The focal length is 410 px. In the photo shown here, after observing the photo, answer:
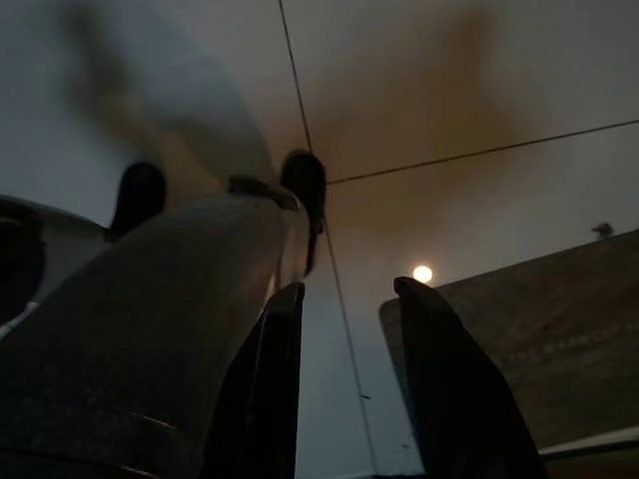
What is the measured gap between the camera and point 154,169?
56.2 centimetres

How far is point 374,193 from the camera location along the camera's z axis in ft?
1.902

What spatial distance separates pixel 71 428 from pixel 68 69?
1.898 ft

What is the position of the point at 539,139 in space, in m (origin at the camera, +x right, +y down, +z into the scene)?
(0.310, -0.133, 0.567)

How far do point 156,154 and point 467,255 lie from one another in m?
0.472

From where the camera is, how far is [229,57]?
534 mm

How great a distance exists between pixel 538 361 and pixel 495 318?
105mm

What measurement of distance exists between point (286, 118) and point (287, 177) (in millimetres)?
79

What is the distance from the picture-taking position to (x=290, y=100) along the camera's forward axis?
54.6 centimetres

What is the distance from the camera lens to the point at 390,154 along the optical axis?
0.566m

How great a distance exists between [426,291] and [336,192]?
0.487 metres

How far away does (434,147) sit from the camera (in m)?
0.566

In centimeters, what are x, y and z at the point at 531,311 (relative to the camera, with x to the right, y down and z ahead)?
(32.9, 12.0, 62.5)

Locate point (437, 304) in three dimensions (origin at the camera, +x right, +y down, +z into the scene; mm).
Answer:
(27, 16, 92)

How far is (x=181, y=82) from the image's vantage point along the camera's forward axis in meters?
0.540

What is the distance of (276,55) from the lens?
20.98 inches

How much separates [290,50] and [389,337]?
1.458 ft

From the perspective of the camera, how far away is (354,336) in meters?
0.638
